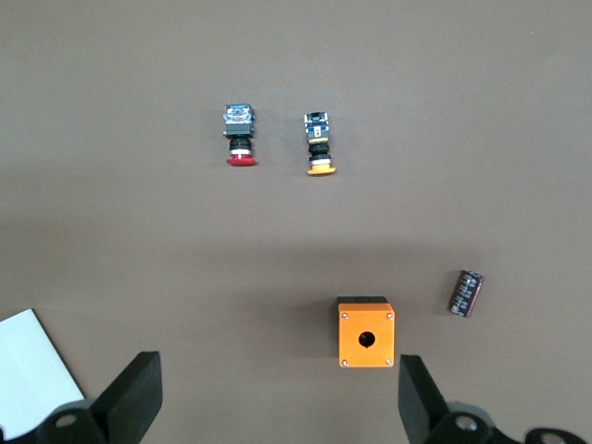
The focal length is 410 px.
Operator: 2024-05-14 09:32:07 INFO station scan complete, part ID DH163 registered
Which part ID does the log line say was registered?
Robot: The registered part ID is DH163.
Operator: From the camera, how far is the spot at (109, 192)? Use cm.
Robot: I'd estimate 58.5 cm.
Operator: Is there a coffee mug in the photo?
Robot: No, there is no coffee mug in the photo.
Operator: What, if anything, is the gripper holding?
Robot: Nothing
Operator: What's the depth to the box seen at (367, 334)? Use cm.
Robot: 54.8 cm from the camera.
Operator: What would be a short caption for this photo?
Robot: Electrical parts on a grey surface
